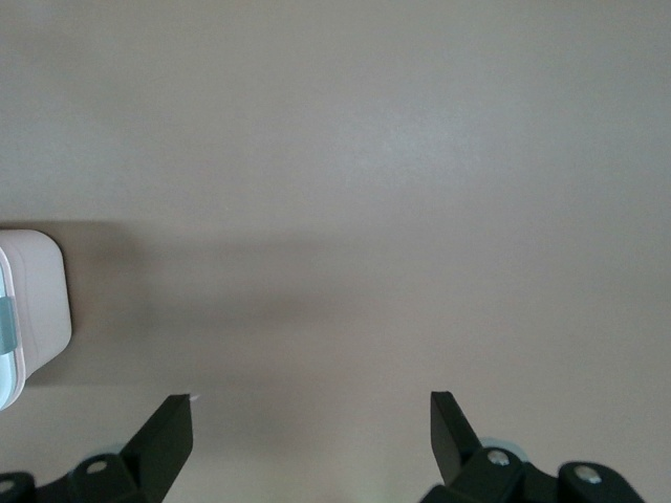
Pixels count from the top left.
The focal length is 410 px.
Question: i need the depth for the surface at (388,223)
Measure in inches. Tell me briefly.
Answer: Its depth is about 23.1 inches.

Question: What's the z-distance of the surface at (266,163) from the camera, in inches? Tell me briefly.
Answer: It's 22.6 inches away.

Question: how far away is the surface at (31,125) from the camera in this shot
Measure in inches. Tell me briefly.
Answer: Estimated at 22.5 inches.

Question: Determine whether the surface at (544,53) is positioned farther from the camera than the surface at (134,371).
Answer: Nope.

